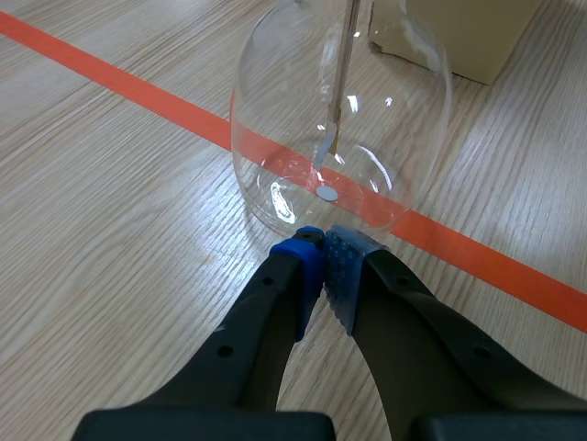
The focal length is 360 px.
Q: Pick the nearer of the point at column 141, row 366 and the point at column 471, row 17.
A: The point at column 141, row 366, by the look of it.
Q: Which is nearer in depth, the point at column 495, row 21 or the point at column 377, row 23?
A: The point at column 495, row 21 is nearer the lens.
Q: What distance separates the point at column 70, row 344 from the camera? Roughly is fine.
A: Roughly 15 centimetres.
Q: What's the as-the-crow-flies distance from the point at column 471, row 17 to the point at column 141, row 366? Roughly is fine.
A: 27 centimetres or so.
